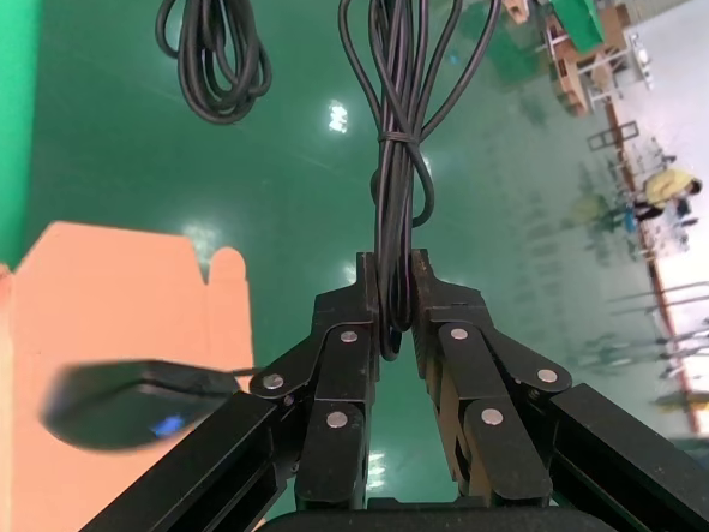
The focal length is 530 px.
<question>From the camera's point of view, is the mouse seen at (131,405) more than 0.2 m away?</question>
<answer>yes</answer>
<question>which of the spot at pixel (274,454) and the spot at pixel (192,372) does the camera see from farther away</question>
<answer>the spot at pixel (192,372)</answer>
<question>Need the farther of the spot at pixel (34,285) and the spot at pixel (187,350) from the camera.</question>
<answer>the spot at pixel (187,350)</answer>
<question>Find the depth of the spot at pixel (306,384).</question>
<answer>roughly 0.103 m</answer>
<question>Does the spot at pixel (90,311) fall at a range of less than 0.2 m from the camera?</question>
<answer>no</answer>
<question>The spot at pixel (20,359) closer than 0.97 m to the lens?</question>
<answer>yes</answer>
